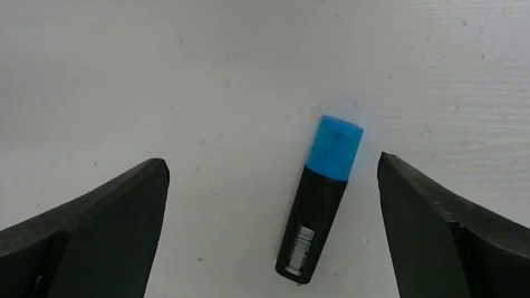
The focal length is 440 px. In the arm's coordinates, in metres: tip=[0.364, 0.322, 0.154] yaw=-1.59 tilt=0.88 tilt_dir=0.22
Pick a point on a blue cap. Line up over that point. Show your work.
Blue cap: at (336, 142)
Spot straight below the gripper: (332, 136)
Error right in the picture ≈ 0.002 m
Error up in the picture ≈ -0.003 m
Picture right, in the arm's axes = (cos(yaw), sin(yaw)) = (cos(-1.59), sin(-1.59)) = (-0.019, -1.000)
Picture up, in the arm's axes = (-sin(yaw), cos(yaw)) = (1.000, -0.019)
Move = error right × picture right + error up × picture up = 0.002 × (-0.019, -1.000) + (-0.003) × (1.000, -0.019) = (-0.003, -0.002) m
Goal = tip + move = (0.364, 0.322) + (-0.003, -0.002) = (0.361, 0.320) m
Distance to move = √((-0.003)² + (-0.002)²) = 0.004 m
Lined up to begin with (within 0.02 m)? 0.004 < 0.02, so yes
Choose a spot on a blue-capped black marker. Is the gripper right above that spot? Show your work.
Blue-capped black marker: at (328, 164)
Spot straight below the gripper: (332, 136)
Error right in the picture ≈ -0.003 m
Error up in the picture ≈ -0.016 m
Picture right, in the arm's axes = (cos(yaw), sin(yaw)) = (cos(-1.59), sin(-1.59)) = (-0.019, -1.000)
Picture up, in the arm's axes = (-sin(yaw), cos(yaw)) = (1.000, -0.019)
Move = error right × picture right + error up × picture up = -0.003 × (-0.019, -1.000) + (-0.016) × (1.000, -0.019) = (-0.016, 0.003) m
Goal = tip + move = (0.364, 0.322) + (-0.016, 0.003) = (0.348, 0.325) m
Distance to move = √((-0.016)² + 0.003²) = 0.016 m
Lined up (within 0.02 m)? 0.016 < 0.02, so yes
